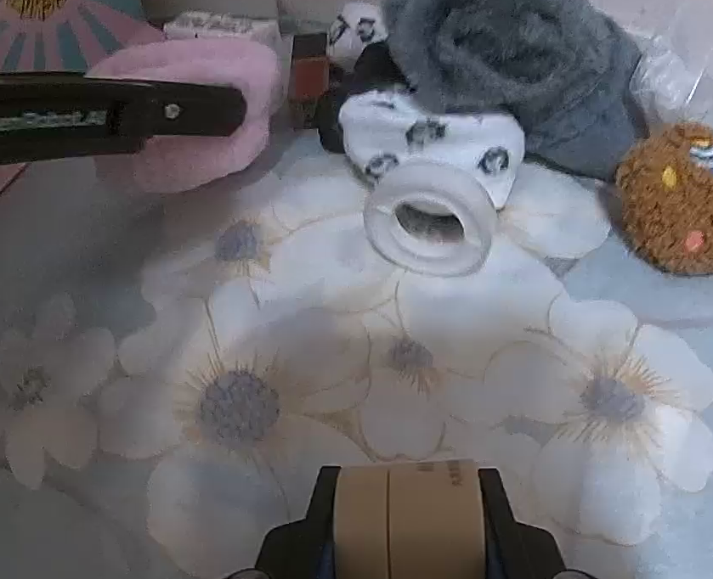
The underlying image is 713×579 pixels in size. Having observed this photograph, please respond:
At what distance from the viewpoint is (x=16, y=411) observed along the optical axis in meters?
0.153

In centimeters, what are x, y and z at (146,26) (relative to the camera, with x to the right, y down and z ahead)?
(-15.2, -18.8, 31.4)

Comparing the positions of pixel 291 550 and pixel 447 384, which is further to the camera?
pixel 447 384

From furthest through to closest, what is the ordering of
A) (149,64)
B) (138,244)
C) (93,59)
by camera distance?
(93,59) > (138,244) > (149,64)

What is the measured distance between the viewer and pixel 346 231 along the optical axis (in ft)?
0.609

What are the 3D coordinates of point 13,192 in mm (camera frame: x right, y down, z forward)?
(-189, -57, 237)

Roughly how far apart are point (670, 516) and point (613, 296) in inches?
2.94

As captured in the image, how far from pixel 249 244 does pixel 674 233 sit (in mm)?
149

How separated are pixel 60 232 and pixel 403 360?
167mm

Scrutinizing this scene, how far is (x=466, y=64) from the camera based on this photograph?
0.497 feet

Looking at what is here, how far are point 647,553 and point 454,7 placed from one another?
0.569ft

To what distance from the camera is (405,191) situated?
0.157 m

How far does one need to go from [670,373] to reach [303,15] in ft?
0.989

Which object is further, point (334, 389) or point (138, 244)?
point (138, 244)

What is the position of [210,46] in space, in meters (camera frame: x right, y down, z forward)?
(-0.053, -0.087, 0.165)

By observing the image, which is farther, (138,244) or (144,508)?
(138,244)

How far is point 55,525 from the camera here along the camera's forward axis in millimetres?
126

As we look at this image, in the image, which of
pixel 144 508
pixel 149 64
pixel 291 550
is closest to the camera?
pixel 291 550

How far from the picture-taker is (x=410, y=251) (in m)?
0.171

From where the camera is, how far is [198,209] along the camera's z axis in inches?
8.05

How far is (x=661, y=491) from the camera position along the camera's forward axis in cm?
11.4

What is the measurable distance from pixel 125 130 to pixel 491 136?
0.373 feet

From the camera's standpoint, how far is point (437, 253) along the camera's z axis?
0.169 metres
